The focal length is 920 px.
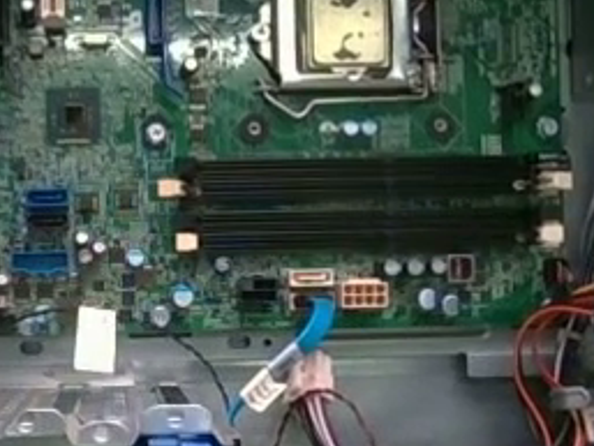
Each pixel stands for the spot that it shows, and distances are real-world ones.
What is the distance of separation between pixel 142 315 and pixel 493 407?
0.151 meters

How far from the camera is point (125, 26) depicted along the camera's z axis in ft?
1.194

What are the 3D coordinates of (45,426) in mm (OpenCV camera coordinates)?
(-61, 49, 212)

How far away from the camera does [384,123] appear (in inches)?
15.03

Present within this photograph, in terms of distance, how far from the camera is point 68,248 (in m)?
0.351

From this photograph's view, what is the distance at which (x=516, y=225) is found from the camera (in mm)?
382

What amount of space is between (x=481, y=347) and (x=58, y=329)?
0.173 meters

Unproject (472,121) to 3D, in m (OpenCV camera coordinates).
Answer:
(0.069, -0.040, 0.389)

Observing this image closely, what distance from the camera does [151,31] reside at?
0.364 meters

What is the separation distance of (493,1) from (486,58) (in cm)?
2.4

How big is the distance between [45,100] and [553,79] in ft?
0.676

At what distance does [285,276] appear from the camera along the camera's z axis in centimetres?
36.6

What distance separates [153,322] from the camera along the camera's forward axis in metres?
0.357

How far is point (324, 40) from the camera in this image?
14.77 inches

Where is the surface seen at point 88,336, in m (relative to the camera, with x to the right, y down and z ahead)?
(-0.070, 0.038, 0.302)

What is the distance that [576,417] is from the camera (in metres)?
0.361
